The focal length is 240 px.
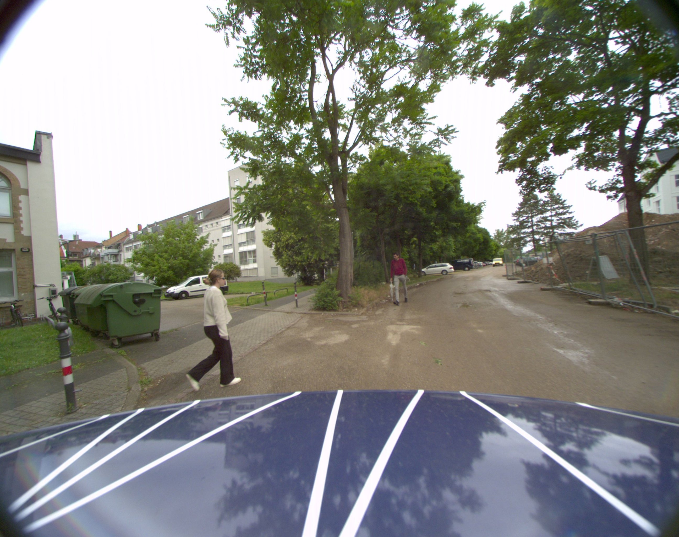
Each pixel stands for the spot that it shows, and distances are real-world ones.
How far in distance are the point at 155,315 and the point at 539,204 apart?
73784mm

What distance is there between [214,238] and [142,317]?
145ft

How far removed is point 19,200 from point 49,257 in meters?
2.64

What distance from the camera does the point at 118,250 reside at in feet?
216

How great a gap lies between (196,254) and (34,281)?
52.3ft

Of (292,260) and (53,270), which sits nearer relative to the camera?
(53,270)

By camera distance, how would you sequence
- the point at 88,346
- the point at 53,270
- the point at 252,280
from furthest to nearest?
the point at 252,280 → the point at 53,270 → the point at 88,346

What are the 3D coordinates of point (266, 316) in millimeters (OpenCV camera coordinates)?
(-2825, 1725, 9099)

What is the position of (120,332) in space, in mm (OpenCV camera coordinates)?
(-4811, 1338, 5204)

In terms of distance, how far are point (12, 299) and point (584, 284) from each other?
2437 centimetres

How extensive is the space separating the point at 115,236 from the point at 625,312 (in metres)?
103

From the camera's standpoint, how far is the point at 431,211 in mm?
17745

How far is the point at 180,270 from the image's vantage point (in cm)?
2685

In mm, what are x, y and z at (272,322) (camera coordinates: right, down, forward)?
(-2290, 1706, 7972)

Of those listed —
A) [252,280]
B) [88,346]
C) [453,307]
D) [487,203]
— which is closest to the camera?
[88,346]

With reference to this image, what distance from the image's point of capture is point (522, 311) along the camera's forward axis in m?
7.17

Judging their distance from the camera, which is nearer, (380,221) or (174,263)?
(380,221)

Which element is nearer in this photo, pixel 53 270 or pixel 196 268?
pixel 53 270

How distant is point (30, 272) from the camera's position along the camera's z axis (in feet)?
35.4

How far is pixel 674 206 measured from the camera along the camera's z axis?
42.6m

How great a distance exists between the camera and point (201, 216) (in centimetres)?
4816

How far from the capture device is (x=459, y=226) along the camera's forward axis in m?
20.6

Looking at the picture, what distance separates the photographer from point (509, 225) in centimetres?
6133
